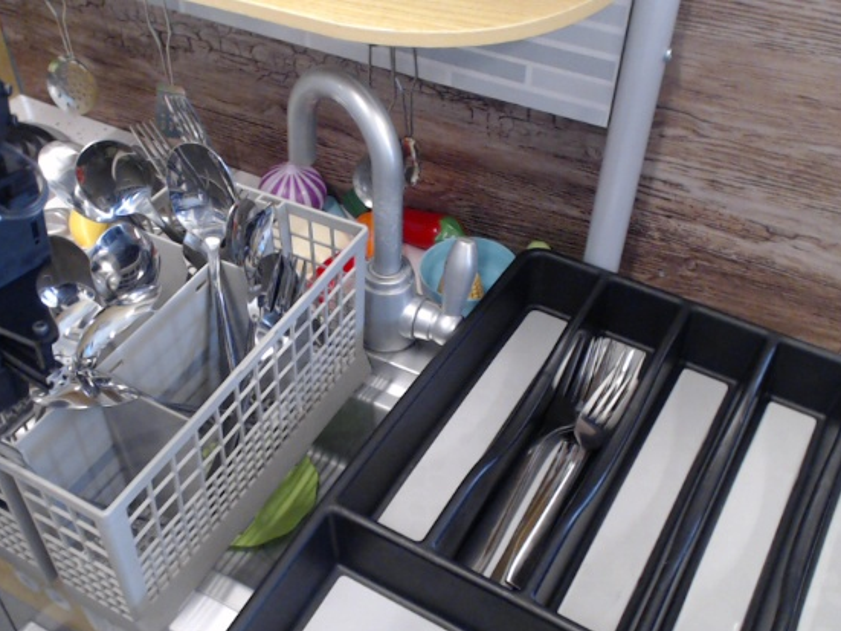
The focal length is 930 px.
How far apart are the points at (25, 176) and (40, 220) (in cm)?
2.2
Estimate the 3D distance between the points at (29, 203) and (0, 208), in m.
0.013
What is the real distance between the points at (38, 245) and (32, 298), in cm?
2.6
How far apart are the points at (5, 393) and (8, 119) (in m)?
0.118
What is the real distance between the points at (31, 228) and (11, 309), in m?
0.034
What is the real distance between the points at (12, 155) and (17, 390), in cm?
10.5
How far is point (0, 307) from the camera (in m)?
0.355
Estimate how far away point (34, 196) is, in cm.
35.9
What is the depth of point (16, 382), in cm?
40.0
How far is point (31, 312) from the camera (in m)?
0.354
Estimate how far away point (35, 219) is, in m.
0.365
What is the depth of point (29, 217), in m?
0.362
